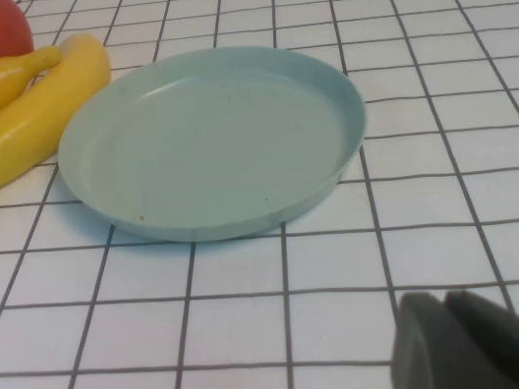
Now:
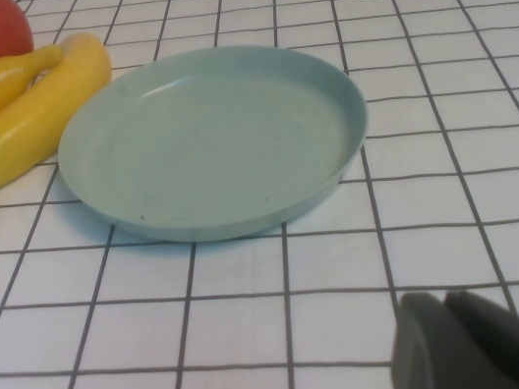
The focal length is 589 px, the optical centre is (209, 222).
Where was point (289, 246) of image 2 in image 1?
[288, 245]
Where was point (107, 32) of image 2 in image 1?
[107, 33]
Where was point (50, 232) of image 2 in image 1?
[50, 232]
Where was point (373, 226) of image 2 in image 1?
[371, 226]
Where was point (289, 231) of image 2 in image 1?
[288, 231]
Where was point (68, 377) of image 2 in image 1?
[68, 377]
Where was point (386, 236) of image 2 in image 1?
[385, 236]
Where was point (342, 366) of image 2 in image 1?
[341, 366]
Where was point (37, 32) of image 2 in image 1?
[37, 33]
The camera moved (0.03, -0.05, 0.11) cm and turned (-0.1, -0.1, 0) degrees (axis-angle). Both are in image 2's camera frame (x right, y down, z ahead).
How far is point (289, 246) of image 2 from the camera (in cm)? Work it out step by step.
In image 1: (288, 245)
Lens distortion: small
With the camera's turn undone = (288, 245) rotated by (0.1, 0.1, 0) degrees = (289, 244)
Disparity in y = 244 - 246 = -2 px, too small to triangulate
Estimated depth ≈ 30.7 cm
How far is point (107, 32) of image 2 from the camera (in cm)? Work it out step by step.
In image 1: (107, 33)
Lens distortion: small
With the camera's turn undone = (107, 33) rotated by (0.1, 0.1, 0) degrees = (108, 32)
Disparity in x = 108 - 107 = 1 px, too small to triangulate
Estimated depth ≈ 51.5 cm
